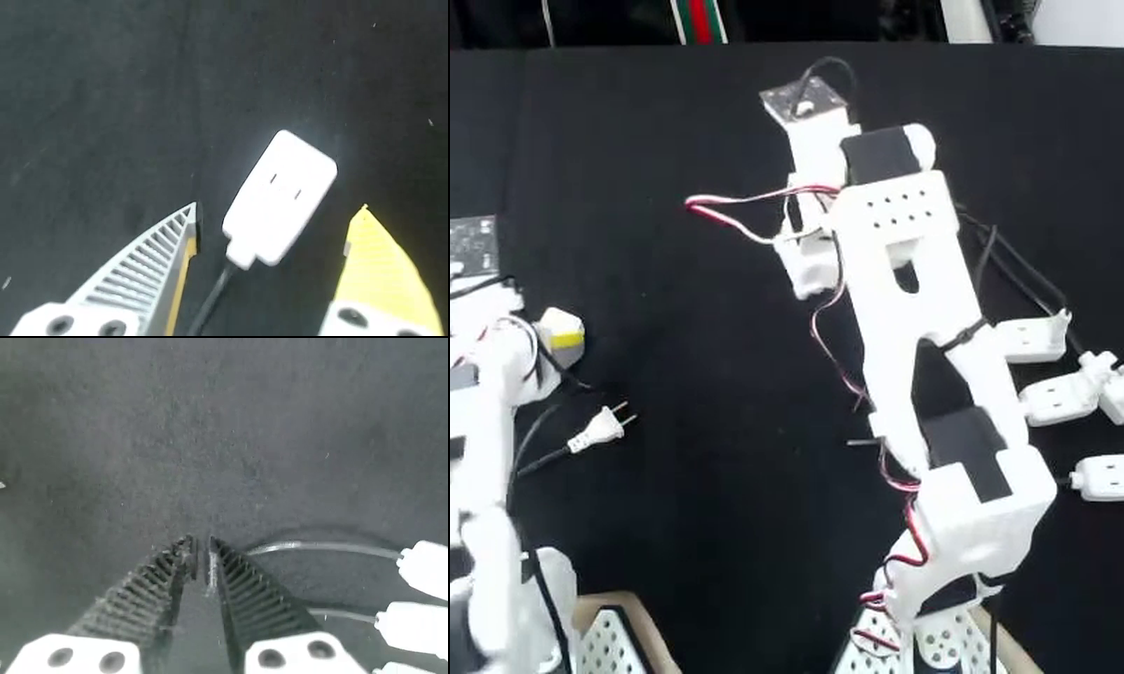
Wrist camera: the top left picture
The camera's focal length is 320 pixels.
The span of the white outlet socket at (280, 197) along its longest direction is 6.1 cm.
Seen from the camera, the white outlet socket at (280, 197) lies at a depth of 13.6 cm.
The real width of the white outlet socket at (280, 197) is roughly 3.1 cm.
